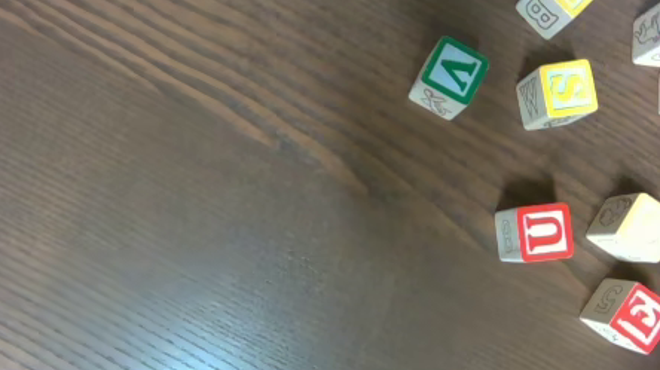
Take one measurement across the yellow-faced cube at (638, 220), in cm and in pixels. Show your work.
True size ≈ 3.9 cm
Opposite edges: (616, 257), (653, 198)
Apparent size = √((653 − 616)² + (257 − 198)²) = 70 px
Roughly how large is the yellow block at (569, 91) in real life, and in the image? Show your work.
True size ≈ 2.9 cm
Opposite edges: (564, 63), (573, 114)
Apparent size = √((573 − 564)² + (114 − 63)²) = 52 px
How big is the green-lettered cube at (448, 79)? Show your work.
True size ≈ 3.9 cm
Opposite edges: (432, 110), (467, 47)
Apparent size = √((467 − 432)² + (110 − 47)²) = 72 px
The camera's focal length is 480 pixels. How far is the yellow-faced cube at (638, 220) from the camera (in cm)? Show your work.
Distance = focal length × true size / apparent size = 480 × 3.9 / 70 = 26.7 cm
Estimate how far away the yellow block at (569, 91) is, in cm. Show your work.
Distance = focal length × true size / apparent size = 480 × 2.9 / 52 = 26.8 cm
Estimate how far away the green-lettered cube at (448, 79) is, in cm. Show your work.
Distance = focal length × true size / apparent size = 480 × 3.9 / 72 = 26.0 cm
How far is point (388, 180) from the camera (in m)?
0.29
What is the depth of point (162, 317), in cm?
28.0
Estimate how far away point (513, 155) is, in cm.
29.5
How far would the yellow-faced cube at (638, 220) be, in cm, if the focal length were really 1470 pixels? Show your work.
Distance = focal length × true size / apparent size = 1470 × 3.9 / 70 = 81.9 cm
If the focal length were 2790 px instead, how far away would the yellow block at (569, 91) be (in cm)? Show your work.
Distance = focal length × true size / apparent size = 2790 × 2.9 / 52 = 155.6 cm
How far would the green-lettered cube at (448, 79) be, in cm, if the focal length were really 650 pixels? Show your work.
Distance = focal length × true size / apparent size = 650 × 3.9 / 72 = 35.2 cm
